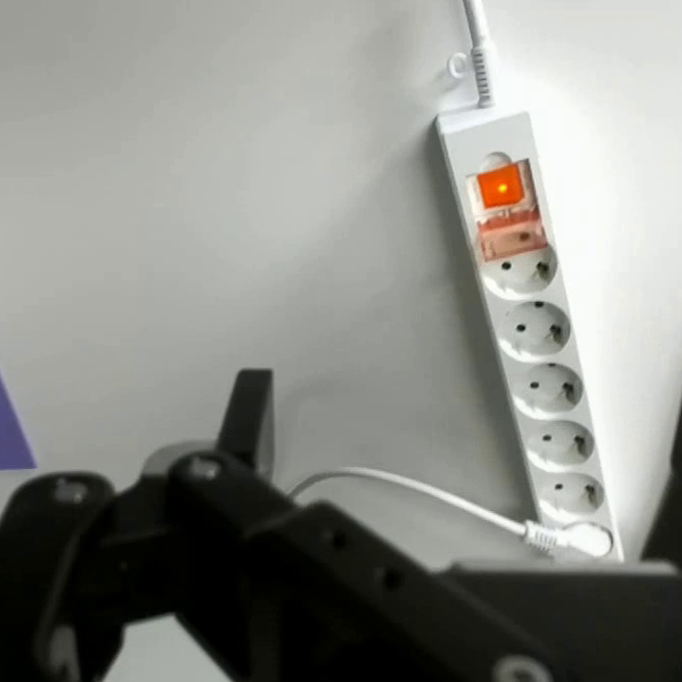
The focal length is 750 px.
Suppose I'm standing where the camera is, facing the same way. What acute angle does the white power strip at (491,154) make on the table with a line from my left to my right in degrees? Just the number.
72
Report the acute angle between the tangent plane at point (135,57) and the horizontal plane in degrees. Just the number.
0
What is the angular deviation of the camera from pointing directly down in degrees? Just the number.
31
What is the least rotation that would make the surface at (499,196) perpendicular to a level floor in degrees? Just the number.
81
